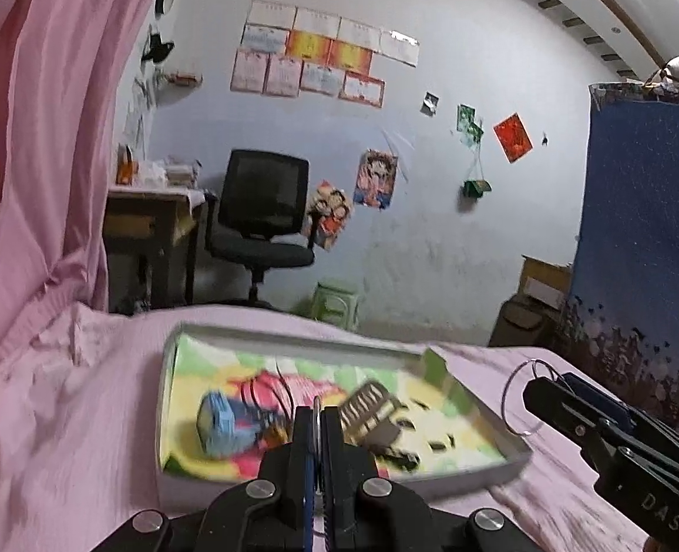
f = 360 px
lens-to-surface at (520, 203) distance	261.0cm.
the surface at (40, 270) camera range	56.2cm.
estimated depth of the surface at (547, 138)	257.0cm.
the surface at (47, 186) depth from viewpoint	54.8cm.
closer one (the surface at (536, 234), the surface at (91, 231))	The surface at (91, 231).
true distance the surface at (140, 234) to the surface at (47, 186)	35.2cm.
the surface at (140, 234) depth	88.7cm.
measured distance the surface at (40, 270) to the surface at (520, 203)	296.2cm.
